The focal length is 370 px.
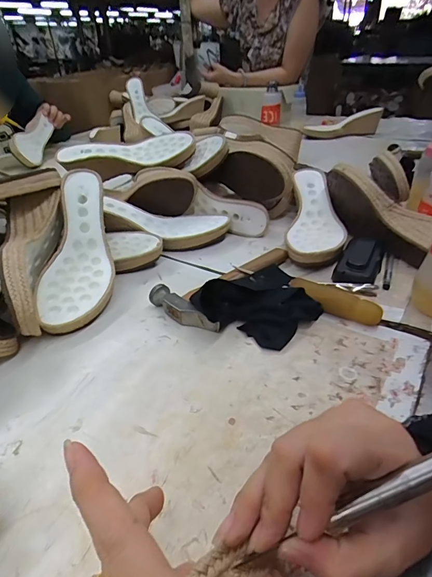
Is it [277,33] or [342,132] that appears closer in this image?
[342,132]

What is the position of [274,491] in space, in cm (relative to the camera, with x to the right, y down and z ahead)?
(2.8, 9.6, 17.5)

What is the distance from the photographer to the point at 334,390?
331mm

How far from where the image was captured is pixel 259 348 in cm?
37.8

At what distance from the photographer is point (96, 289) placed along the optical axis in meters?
0.439

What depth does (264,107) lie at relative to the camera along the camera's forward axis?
48.88 inches

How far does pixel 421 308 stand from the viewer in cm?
41.5

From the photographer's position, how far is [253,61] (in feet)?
4.357

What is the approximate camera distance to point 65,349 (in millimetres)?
387

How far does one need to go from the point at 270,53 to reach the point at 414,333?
1.242 meters

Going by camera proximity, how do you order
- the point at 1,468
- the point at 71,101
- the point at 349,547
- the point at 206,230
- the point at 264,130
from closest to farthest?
the point at 349,547 < the point at 1,468 < the point at 206,230 < the point at 264,130 < the point at 71,101

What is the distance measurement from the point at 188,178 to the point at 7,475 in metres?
0.459

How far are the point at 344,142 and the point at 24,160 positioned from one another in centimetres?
90.1

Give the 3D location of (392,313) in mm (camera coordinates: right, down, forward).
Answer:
(200, 29, 419)

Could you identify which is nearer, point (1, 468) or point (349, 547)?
point (349, 547)

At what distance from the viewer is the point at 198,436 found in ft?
0.964

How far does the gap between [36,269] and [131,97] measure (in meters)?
0.946

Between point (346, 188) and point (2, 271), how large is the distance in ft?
1.513

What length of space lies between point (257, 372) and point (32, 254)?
11.68 inches

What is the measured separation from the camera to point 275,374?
0.349 m

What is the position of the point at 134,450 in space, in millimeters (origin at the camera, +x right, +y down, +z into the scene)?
(-63, 126, 286)

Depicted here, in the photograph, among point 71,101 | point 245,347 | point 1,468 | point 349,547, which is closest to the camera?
point 349,547

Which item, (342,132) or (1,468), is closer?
(1,468)
